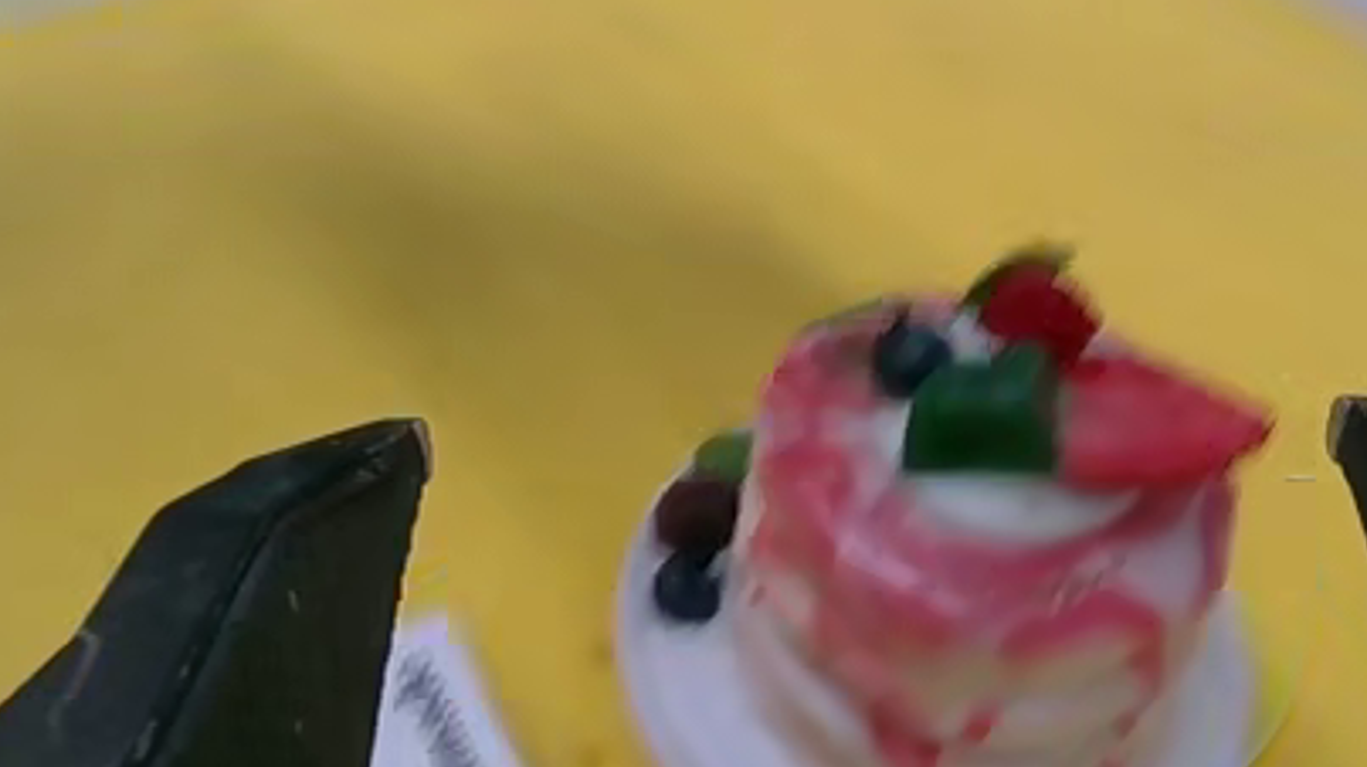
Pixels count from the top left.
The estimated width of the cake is 8.9 cm.
